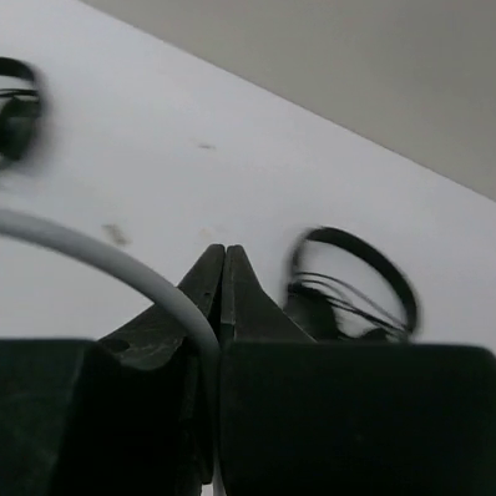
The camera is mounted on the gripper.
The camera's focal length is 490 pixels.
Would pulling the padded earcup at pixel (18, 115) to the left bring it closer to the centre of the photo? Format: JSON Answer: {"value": "no"}
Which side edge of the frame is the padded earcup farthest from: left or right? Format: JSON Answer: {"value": "right"}
